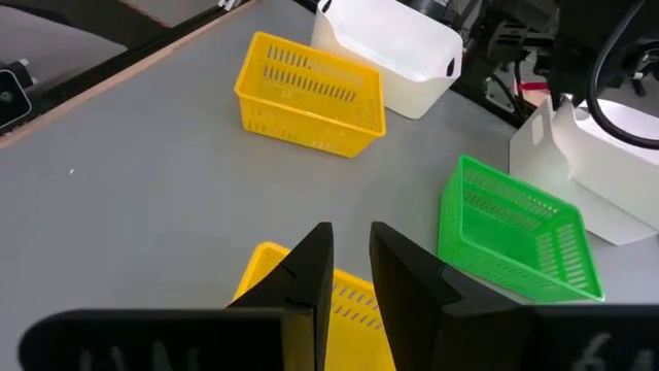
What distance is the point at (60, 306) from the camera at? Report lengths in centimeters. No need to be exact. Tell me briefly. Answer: 21 centimetres, roughly.
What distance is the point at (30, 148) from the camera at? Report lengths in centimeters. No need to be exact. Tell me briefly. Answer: 27 centimetres, roughly.
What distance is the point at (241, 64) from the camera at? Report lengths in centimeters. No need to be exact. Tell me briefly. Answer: 41 centimetres, roughly.
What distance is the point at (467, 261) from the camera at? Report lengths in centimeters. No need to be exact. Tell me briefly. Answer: 31 centimetres, roughly.
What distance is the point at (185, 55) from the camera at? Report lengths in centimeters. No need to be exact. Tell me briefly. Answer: 39 centimetres, roughly.
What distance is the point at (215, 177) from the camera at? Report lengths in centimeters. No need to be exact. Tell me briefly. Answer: 30 centimetres, roughly.
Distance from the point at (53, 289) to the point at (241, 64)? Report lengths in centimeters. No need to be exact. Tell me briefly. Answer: Straight line: 30 centimetres.
